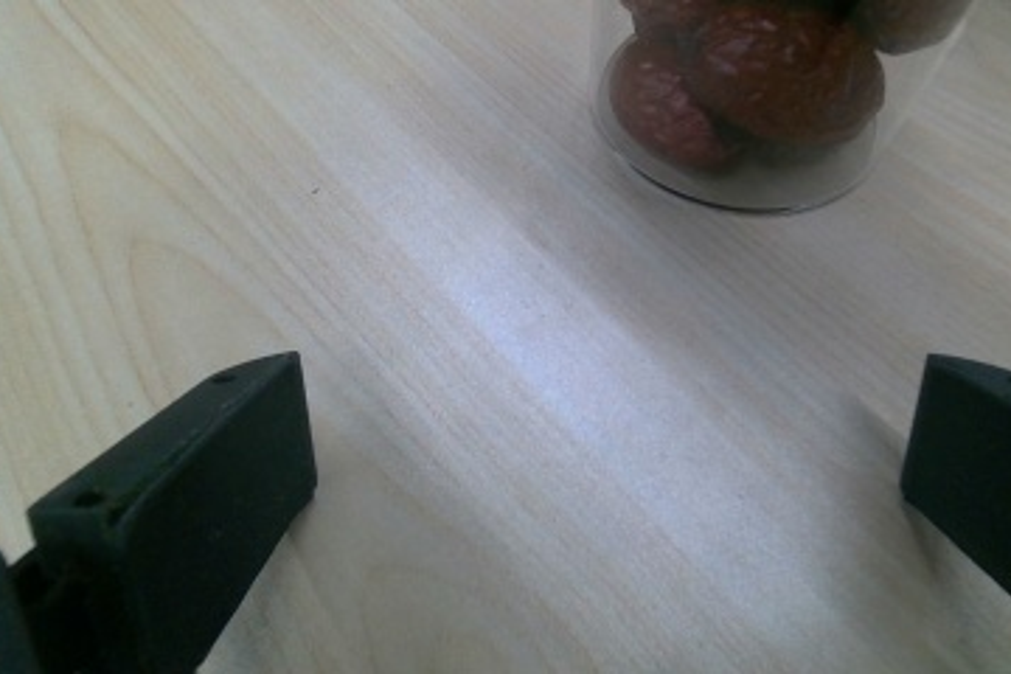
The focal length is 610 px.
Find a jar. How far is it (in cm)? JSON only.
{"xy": [756, 91], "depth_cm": 10.0}
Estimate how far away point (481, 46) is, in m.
0.143
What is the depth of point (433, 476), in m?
0.097
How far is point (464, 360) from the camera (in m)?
0.107
